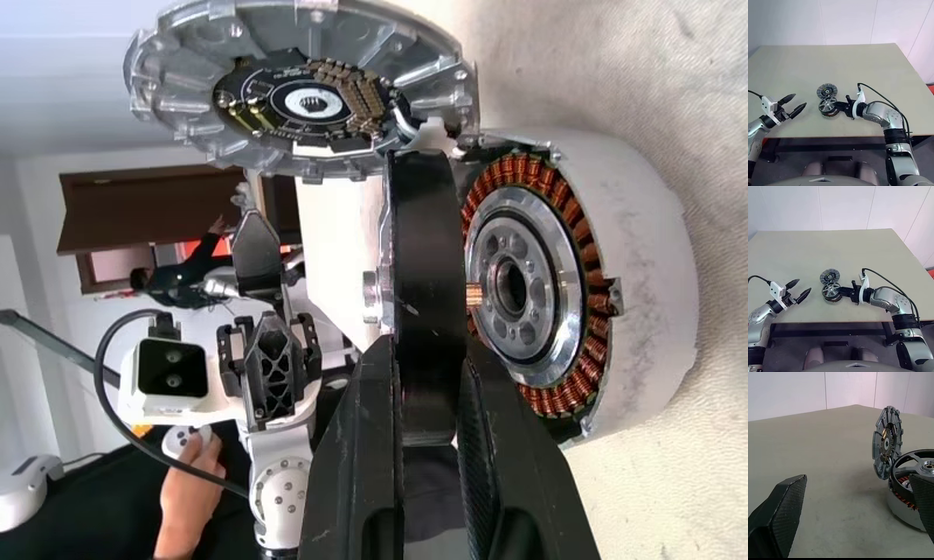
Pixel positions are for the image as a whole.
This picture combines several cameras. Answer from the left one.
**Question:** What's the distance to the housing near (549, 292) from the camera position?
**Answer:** I'd estimate 13.6 cm.

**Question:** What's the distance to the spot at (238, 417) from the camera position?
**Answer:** I'd estimate 27.1 cm.

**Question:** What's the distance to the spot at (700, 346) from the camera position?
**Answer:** I'd estimate 11.9 cm.

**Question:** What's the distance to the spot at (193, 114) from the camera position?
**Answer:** I'd estimate 12.5 cm.

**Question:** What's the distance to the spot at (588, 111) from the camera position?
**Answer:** I'd estimate 14.3 cm.

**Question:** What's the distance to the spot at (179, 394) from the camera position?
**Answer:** I'd estimate 25.5 cm.

